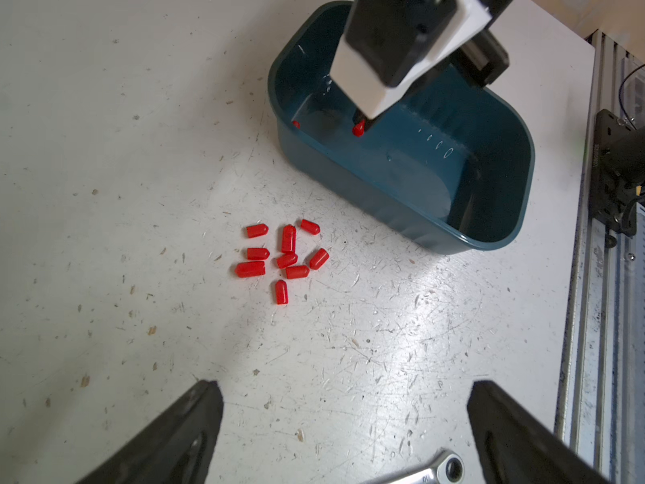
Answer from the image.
[request] How far are pixel [311, 311] and pixel [276, 208] from each other (cm)? Tell me briefly.
[reply] Measured in 3D, the distance from pixel [311, 311] to pixel [276, 208] is 9.2 centimeters.
[request] What's the camera depth reading for pixel [364, 27] (cm)? Tell me briefly.
[reply] Measured from the camera, pixel [364, 27] is 10.2 centimeters away.
[request] Work out which of pixel [494, 46] and pixel [560, 280] is closer to the camera. Tell me briefly.
[reply] Of pixel [494, 46] and pixel [560, 280], nearest the camera position is pixel [494, 46].
[request] Measure how far pixel [364, 27] and pixel [494, 46] are from each other. Use cm. Tell me briefly.
[reply] Measured point to point, pixel [364, 27] and pixel [494, 46] are 9.6 centimeters apart.
[request] Taking depth into account, what's the distance between pixel [117, 37] and pixel [560, 280] (cm)? Tell me briefly.
[reply] The straight-line distance between pixel [117, 37] and pixel [560, 280] is 51.8 centimeters.
